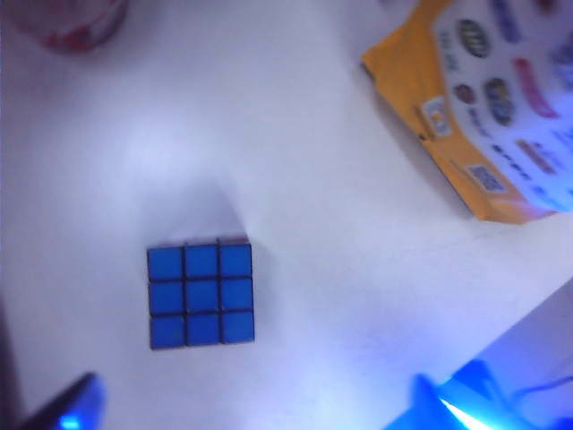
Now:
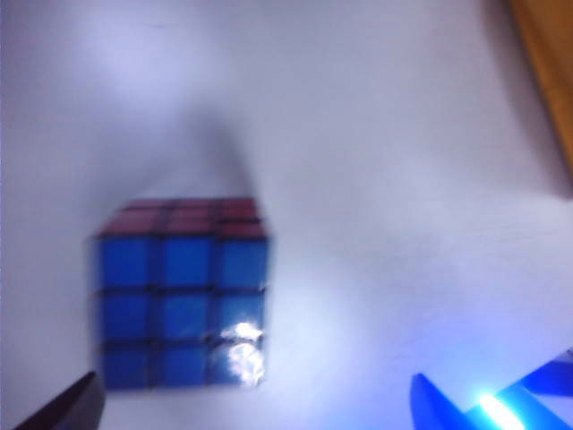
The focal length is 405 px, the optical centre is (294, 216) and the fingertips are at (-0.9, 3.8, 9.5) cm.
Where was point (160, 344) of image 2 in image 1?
[189, 314]
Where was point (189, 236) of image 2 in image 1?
[202, 246]
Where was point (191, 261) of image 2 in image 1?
[204, 261]
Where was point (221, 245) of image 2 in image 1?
[222, 250]
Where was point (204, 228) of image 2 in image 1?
[212, 242]
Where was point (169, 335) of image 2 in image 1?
[193, 308]
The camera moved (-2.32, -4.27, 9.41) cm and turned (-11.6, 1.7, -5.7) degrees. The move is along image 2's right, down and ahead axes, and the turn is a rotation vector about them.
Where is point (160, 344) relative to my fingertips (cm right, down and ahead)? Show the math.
In image 1: (189, 314)
Lens distortion: small
Corrected for the turn = (189, 314) rotated by (11.6, -1.7, 5.7) degrees = (174, 220)
Shift in y = 220 - 344 = -124 px
Pixels from centre = 220 - 216 = 4 px
Depth = (focal length * move down - pixels from centre * move ahead) / shift = (405 * (-4.27) - 4 * 9.41) / (-124) = (-1729.35 - 37.64) / (-124) = -1766.99 / (-124) = 14.2 cm
Right of the camera = (x - centre x) * depth / focal length = (160 - 294) * 14.2 / 405 = -4.7 cm
Down from the camera = (y - centre y) * depth / focal length = (344 - 216) * 14.2 / 405 = 4.5 cm
Offset = (right, down, depth) - fingertips = (-4.7, 4.5, 14.2) - (-0.9, 3.8, 9.5) = (-3.8, 0.7, 4.7) cm
Between the fingers? no
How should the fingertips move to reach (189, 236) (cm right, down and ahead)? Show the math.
In image 1: (202, 246)
Lens distortion: small
Corrected for the turn = (202, 246) rotated by (11.6, -1.7, 5.7) degrees = (190, 154)
Shift in y = 154 - 236 = -82 px
Pixels from centre = 154 - 216 = -62 px
Depth = (focal length * move down - pixels from centre * move ahead) / shift = (405 * (-4.27) - (-62) * 9.41) / (-82) = (-1729.35 - (-583.42)) / (-82) = -1145.93 / (-82) = 14.0 cm
Right of the camera = (x - centre x) * depth / focal length = (189 - 294) * 14.0 / 405 = -3.6 cm
Down from the camera = (y - centre y) * depth / focal length = (236 - 216) * 14.0 / 405 = 0.7 cm
Offset = (right, down, depth) - fingertips = (-3.6, 0.7, 14.0) - (-0.9, 3.8, 9.5) = (-2.7, -3.1, 4.5) cm
Between the fingers? no
